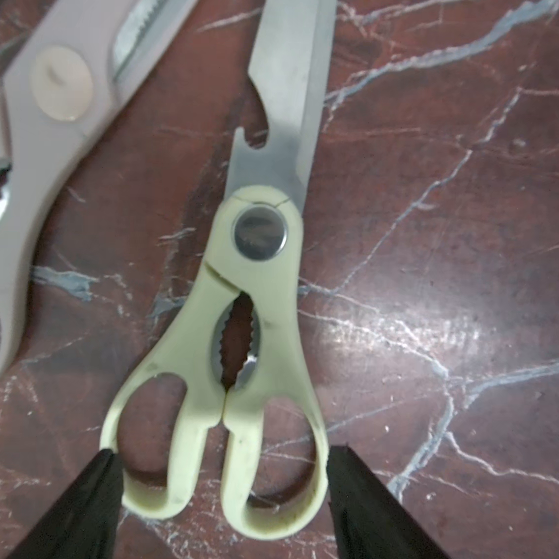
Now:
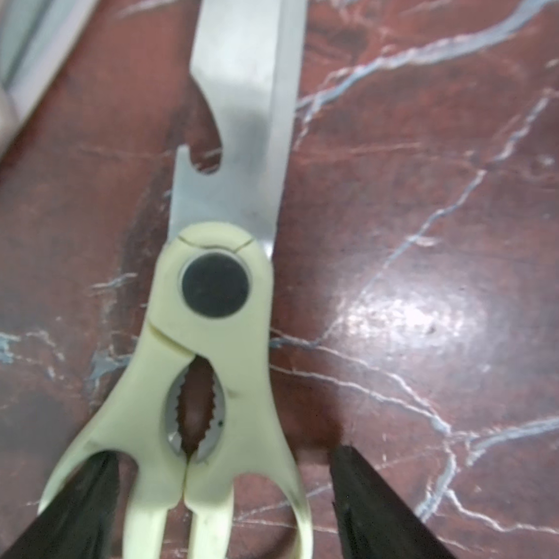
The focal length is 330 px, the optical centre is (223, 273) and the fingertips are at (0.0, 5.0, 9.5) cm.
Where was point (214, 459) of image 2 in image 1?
[251, 383]
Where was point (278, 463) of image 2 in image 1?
[302, 389]
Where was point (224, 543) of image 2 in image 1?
[254, 464]
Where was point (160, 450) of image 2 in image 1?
[207, 374]
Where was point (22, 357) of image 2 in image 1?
[98, 296]
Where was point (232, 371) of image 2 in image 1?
[268, 306]
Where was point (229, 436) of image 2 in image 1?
[264, 362]
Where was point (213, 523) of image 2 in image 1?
[246, 443]
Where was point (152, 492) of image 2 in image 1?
[198, 408]
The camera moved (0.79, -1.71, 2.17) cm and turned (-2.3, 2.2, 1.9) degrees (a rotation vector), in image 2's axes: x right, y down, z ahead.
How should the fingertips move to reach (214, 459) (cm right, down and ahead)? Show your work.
Same point in image 1: (251, 383)
Lens distortion: small
Without the rotation = (251, 383) rotated by (2.3, -2.2, -1.9) degrees = (241, 367)
Disparity in y = 367 − 459 = -92 px
Pixels from centre = 367 − 273 = 94 px
Depth = (focal length × move down − pixels from centre × move ahead) ÷ disparity = (330 × (-1.71) − 94 × 2.17) ÷ (-92) = (-564.3 − 203.98) ÷ (-92) = -768.28 ÷ (-92) = 8.4 cm
Right of the camera ≈ -0.2 cm
Down from the camera ≈ 4.4 cm
Offset = (right, down, depth) − fingertips = (-0.2, 4.4, 8.4) − (0.0, 5.0, 9.5) = (-0.2, -0.6, -1.1) cm
Between the fingers? maybe
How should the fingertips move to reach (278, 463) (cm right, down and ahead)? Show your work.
Same point in image 1: (302, 389)
Lens distortion: small
Without the rotation = (302, 389) rotated by (2.3, -2.2, -1.9) degrees = (291, 371)
Disparity in y = 371 − 463 = -92 px
Pixels from centre = 371 − 273 = 98 px
Depth = (focal length × move down − pixels from centre × move ahead) ÷ disparity = (330 × (-1.71) − 98 × 2.17) ÷ (-92) = (-564.3 − 212.66) ÷ (-92) = -776.96 ÷ (-92) = 8.4 cm
Right of the camera ≈ 1.4 cm
Down from the camera ≈ 4.6 cm
Offset = (right, down, depth) − fingertips = (1.4, 4.6, 8.4) − (0.0, 5.0, 9.5) = (1.4, -0.4, -1.1) cm
Between the fingers? yes
